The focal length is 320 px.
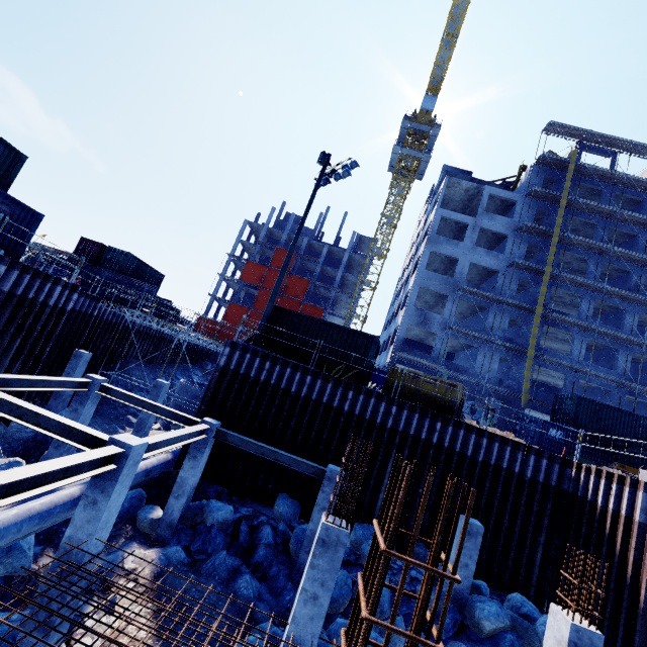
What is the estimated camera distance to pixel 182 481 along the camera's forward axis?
1162cm

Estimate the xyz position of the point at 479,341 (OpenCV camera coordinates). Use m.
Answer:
(14.56, 1.65, 30.16)

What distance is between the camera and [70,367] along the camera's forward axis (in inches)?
700

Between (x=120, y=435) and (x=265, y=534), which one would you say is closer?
(x=120, y=435)

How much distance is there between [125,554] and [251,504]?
452 cm

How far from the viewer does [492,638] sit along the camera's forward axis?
385 inches

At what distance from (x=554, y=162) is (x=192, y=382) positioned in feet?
133

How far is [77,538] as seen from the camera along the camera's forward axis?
6.77 m

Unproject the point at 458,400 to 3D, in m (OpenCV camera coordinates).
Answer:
(6.34, 3.63, 15.20)

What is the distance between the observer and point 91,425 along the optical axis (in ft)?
66.4

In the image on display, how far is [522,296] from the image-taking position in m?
35.1

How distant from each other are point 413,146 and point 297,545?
49.7 m

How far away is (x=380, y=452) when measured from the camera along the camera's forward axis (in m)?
13.9

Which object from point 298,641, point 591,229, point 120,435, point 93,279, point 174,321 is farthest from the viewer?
point 174,321

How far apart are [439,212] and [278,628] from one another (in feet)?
112

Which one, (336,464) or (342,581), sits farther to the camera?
(336,464)

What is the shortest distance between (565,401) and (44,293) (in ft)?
111

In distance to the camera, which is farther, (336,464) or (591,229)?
(591,229)

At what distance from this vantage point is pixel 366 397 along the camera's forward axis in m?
14.5

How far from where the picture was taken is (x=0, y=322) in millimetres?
12906

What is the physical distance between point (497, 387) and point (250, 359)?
22.7 meters

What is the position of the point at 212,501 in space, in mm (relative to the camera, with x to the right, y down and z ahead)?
(-4133, 6662, 12078)

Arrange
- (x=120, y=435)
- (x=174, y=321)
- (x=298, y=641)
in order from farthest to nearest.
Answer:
(x=174, y=321) > (x=120, y=435) > (x=298, y=641)
